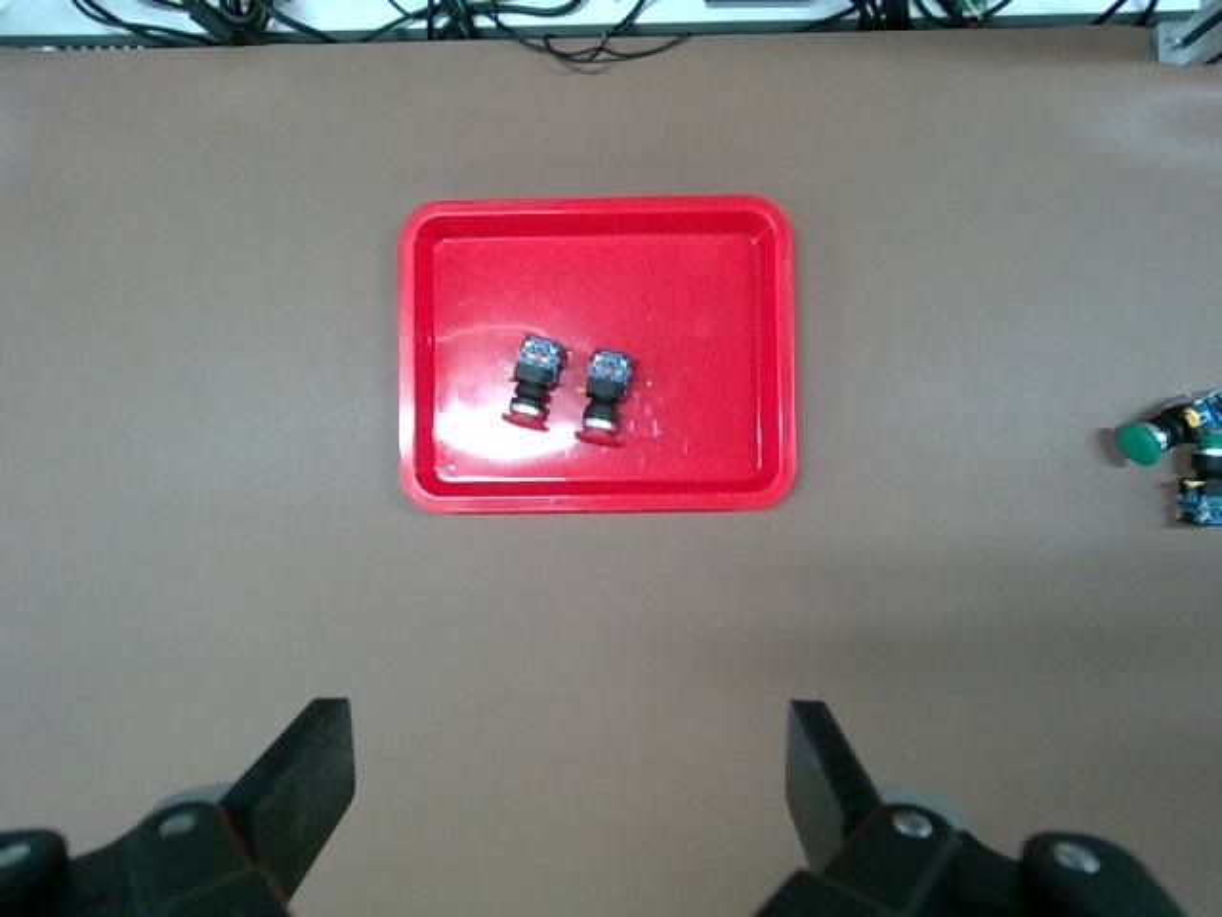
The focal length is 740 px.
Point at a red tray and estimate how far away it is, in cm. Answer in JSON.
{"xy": [676, 281], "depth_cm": 65.1}
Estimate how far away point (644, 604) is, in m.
0.645
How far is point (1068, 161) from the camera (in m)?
0.649
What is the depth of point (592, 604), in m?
0.646
